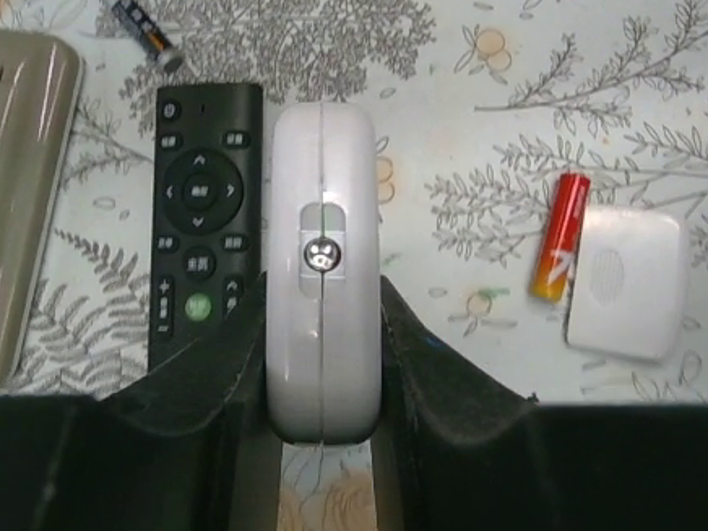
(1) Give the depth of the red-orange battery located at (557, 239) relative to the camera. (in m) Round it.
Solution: It's roughly 0.21 m from the lens.
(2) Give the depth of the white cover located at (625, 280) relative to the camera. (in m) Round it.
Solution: It's roughly 0.21 m from the lens.
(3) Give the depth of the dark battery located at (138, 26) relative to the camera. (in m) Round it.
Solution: It's roughly 0.24 m from the lens.
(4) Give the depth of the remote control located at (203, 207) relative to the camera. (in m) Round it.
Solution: It's roughly 0.22 m from the lens.
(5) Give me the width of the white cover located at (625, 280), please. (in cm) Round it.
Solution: Roughly 4 cm.
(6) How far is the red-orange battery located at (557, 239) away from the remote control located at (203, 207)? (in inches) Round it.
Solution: It's about 5 in.
